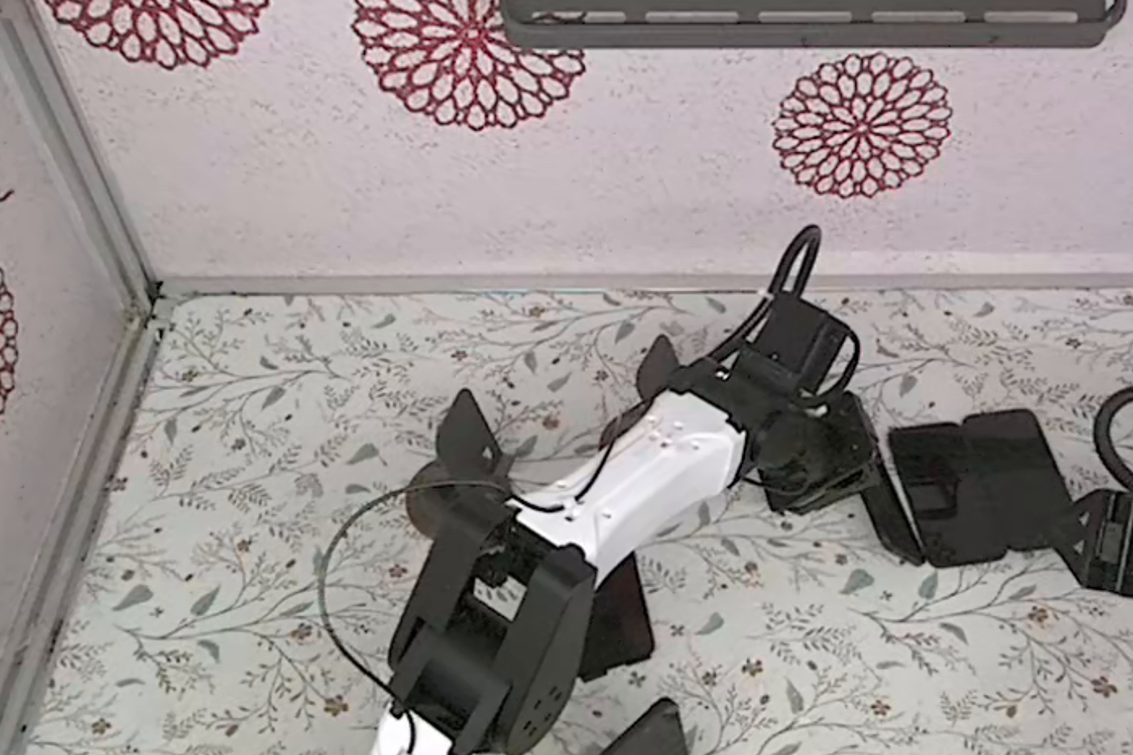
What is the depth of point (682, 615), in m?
0.997
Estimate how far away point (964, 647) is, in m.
0.981
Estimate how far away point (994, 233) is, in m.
1.256
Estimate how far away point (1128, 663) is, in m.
0.973
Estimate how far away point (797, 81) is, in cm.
111.4
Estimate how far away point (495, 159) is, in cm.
117.4
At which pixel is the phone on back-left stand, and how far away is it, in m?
(994, 468), 1.118 m
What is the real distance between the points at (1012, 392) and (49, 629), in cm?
88.9
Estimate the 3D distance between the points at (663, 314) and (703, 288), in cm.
5.9
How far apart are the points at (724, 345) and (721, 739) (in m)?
0.306
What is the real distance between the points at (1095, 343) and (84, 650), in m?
0.964
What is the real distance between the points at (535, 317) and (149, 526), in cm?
40.9
